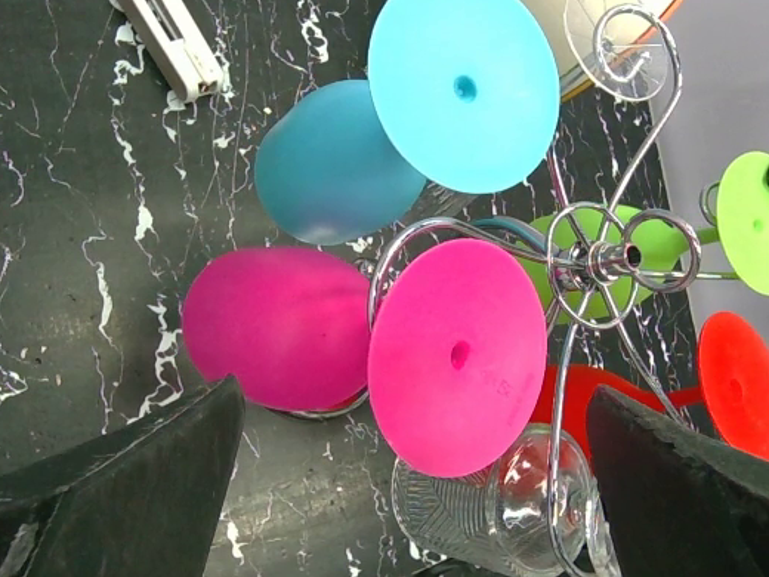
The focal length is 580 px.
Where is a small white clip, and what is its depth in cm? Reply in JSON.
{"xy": [157, 14], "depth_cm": 45.6}
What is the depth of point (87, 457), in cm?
9.2
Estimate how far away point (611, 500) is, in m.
0.127
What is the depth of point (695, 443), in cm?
10.0
